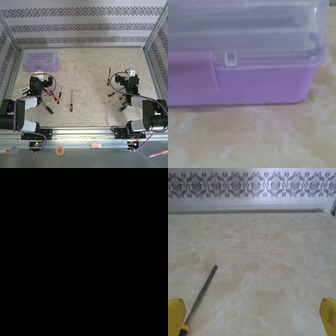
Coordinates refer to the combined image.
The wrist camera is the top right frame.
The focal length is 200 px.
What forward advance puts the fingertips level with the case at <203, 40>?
107 mm

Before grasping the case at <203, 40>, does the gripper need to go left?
Yes

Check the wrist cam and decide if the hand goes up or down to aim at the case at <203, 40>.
Up

